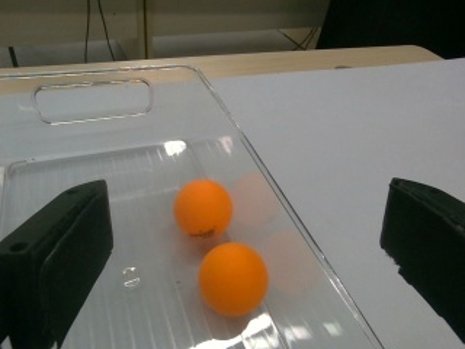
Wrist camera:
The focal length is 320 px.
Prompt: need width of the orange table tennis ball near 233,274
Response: ~3.9 cm

